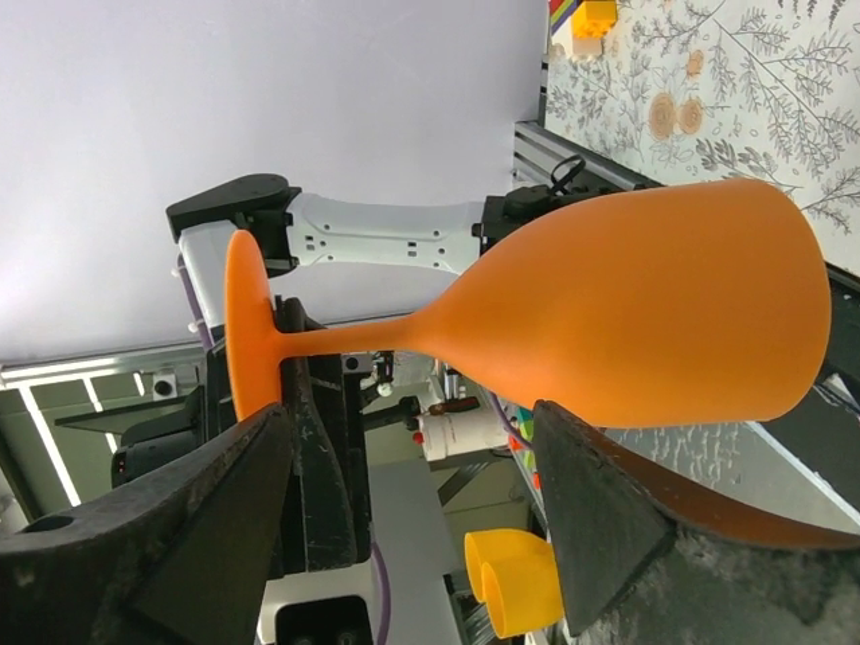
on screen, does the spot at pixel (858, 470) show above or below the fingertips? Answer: In the picture, the spot at pixel (858, 470) is below the fingertips.
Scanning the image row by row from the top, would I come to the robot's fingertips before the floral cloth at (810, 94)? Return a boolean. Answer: False.
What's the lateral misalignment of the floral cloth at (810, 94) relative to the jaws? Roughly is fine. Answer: For the fingers to line up with the floral cloth, the hand should shift 24 centimetres right.
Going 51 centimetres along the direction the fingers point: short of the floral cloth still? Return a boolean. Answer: False
